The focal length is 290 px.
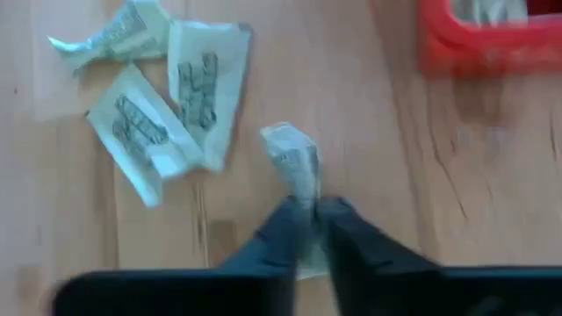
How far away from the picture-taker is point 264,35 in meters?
0.122

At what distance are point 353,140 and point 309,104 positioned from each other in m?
0.022

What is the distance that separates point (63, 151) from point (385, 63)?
151 millimetres

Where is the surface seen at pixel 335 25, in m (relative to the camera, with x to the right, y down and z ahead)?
(0.020, -0.055, 0.116)

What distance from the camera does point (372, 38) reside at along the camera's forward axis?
113mm

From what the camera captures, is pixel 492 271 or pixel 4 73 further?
pixel 4 73

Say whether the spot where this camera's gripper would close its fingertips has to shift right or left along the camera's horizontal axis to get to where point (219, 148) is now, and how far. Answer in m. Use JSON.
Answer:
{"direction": "left", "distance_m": 0.037}

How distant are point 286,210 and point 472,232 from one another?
0.220 feet

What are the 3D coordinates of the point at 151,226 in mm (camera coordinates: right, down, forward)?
(-58, 30, 123)

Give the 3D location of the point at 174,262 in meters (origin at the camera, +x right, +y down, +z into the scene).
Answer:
(-0.047, 0.044, 0.120)

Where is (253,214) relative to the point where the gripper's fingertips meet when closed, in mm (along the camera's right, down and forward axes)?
(-23, 4, 6)

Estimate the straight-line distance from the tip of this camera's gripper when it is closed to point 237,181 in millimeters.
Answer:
33

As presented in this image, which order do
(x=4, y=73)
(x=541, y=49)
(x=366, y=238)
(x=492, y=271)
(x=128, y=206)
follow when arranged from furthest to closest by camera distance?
1. (x=4, y=73)
2. (x=128, y=206)
3. (x=541, y=49)
4. (x=366, y=238)
5. (x=492, y=271)

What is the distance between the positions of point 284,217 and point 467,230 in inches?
2.63

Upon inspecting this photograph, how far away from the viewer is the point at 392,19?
11.2cm

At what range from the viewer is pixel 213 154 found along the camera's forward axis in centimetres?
11.4

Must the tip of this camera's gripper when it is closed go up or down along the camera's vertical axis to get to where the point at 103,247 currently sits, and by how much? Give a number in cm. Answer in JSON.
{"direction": "down", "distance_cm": 2.2}

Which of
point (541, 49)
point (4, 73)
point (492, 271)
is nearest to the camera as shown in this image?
point (492, 271)

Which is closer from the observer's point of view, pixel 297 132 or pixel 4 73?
pixel 297 132

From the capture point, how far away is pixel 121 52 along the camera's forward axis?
0.128 metres

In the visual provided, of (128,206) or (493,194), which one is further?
(128,206)

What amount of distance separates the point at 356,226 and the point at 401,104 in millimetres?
55

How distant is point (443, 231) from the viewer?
102 mm

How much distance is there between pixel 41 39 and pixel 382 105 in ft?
0.559

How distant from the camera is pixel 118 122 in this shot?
126 millimetres

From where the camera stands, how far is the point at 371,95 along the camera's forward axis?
0.111m

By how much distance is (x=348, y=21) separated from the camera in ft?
0.378
